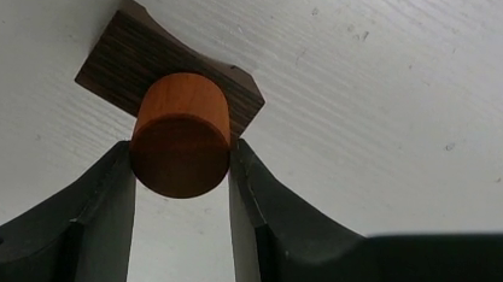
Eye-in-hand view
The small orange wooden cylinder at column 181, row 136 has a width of three centimetres.
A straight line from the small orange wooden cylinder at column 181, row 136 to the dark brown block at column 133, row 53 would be four centimetres long.
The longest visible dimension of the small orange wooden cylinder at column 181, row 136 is four centimetres.
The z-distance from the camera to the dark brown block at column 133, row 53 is fifteen centimetres.
